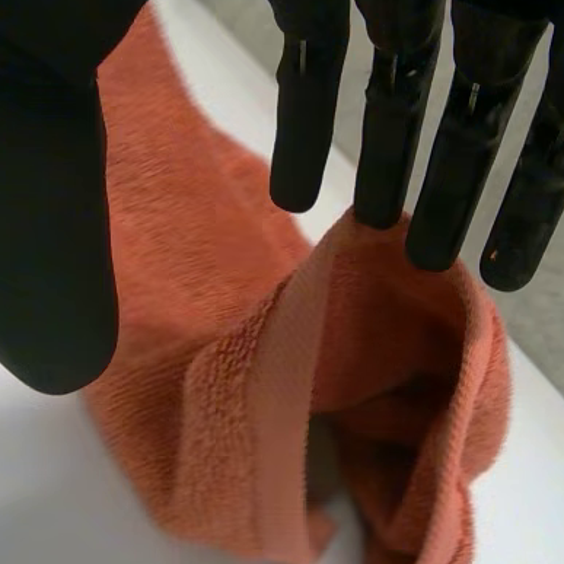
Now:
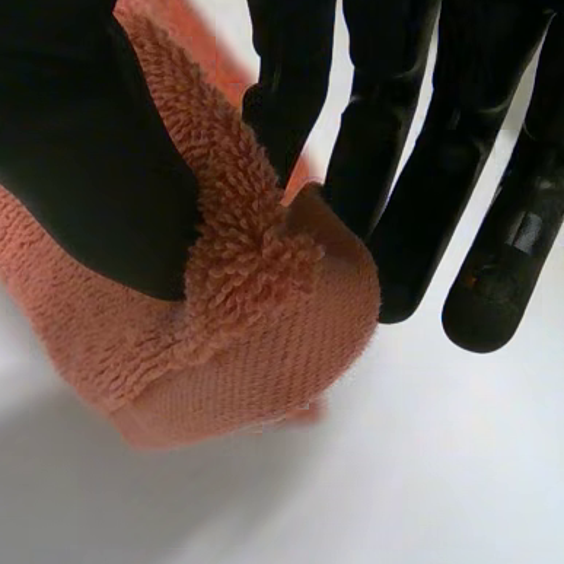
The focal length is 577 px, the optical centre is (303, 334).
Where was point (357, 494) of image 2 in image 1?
out of view
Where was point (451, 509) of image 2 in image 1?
out of view
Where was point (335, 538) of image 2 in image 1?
out of view
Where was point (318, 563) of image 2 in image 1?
out of view
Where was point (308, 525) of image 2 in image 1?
out of view
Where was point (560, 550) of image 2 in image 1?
out of view
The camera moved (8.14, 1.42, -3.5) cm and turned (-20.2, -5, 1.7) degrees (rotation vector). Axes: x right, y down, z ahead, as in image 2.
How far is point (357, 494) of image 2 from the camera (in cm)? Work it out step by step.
In image 1: out of view, so can't triangulate
Depth by eye ≈ 26.4 cm
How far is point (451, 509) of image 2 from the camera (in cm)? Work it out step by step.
In image 1: out of view, so can't triangulate
Depth by eye ≈ 29.2 cm
